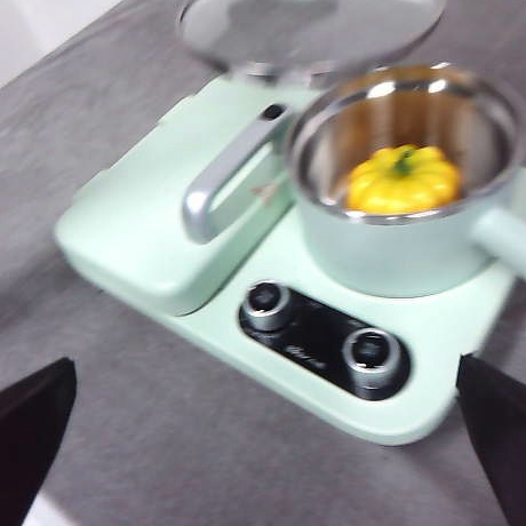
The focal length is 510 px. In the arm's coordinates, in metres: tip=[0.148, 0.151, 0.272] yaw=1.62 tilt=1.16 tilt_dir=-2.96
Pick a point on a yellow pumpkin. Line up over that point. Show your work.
Yellow pumpkin: pixel (404, 180)
Spot straight below the gripper: below the image
Error right in the image ≈ 0.060 m
Error up in the image ≈ 0.225 m
Image right, in the arm's axes = (cos(yaw), sin(yaw)) = (cos(1.62), sin(1.62)) = (-0.049, 0.999)
Image up, in the arm's axes = (-sin(yaw), cos(yaw)) = (-0.999, -0.049)
Move = error right · image right + error up · image up = 0.060 · (-0.049, 0.999) + 0.225 · (-0.999, -0.049) = (-0.228, 0.049) m
New position = tip + move = (0.148, 0.151) + (-0.228, 0.049) = (-0.080, 0.200) m
Length of the move = √((-0.228)² + 0.049²) = 0.233 m
Lined up before the move (within 0.02 m)? 0.233 ≥ 0.02, so no
